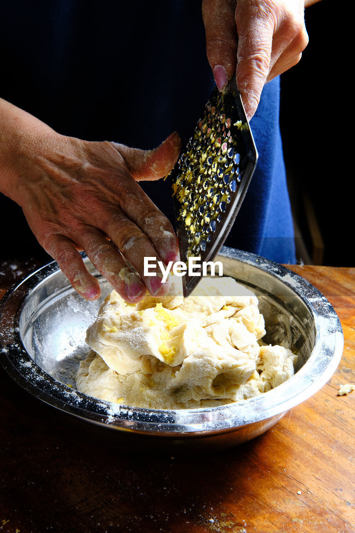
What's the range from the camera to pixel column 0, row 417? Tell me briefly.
56.7 centimetres, roughly.
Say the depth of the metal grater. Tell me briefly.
Around 52.0 centimetres.
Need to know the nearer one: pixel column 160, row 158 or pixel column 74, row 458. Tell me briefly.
Pretty sure it's pixel column 74, row 458.
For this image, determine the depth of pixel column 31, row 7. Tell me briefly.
Approximately 75.8 centimetres.
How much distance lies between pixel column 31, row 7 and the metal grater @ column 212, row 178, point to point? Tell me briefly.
Straight line: 42.0 centimetres.
